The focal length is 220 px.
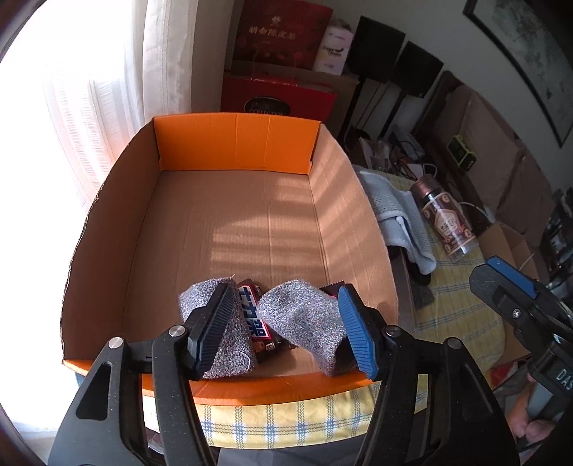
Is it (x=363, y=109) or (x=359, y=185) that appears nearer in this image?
(x=359, y=185)

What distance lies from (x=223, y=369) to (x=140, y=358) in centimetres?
9.9

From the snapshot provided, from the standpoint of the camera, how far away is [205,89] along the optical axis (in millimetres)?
281

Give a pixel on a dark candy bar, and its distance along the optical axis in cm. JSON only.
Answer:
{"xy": [256, 319], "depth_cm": 18.4}

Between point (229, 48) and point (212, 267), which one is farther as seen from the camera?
point (229, 48)

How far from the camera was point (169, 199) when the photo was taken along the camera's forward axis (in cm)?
26.4

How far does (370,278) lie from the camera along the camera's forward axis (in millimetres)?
181

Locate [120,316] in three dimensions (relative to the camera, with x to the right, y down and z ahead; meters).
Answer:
(-0.167, 0.087, 0.166)

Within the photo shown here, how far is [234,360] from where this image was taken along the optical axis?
0.475 ft

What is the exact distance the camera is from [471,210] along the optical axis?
19.95 inches

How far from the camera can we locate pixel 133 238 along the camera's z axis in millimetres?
212

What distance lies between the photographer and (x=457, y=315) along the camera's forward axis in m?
0.245

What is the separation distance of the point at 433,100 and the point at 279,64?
0.824 m

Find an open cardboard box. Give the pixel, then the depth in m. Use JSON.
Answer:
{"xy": [107, 229], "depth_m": 0.162}

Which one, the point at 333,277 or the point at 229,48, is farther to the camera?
the point at 229,48

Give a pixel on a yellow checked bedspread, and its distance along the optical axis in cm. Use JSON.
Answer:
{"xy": [455, 298], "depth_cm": 26.4}

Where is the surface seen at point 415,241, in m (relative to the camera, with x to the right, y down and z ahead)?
(0.162, 0.013, 0.240)

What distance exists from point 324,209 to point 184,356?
0.238 meters

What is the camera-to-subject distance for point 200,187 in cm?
28.4

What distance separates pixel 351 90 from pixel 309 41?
196 millimetres
